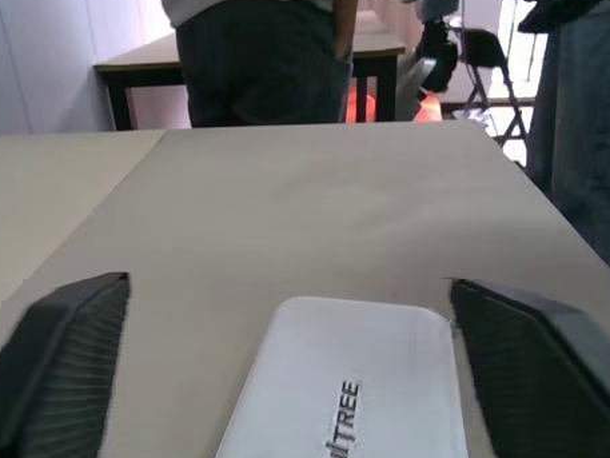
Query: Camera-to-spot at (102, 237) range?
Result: It's 40.7 cm away.
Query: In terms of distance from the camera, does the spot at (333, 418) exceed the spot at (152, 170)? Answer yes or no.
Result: No.
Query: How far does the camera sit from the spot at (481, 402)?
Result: About 9.5 cm.
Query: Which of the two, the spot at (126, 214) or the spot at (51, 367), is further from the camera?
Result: The spot at (126, 214), it's more distant.
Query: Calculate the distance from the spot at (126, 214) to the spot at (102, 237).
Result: That's roughly 4.8 cm.
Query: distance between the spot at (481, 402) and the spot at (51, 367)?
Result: It comes to 7.2 cm.
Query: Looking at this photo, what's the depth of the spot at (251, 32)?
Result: Approximately 88.6 cm.
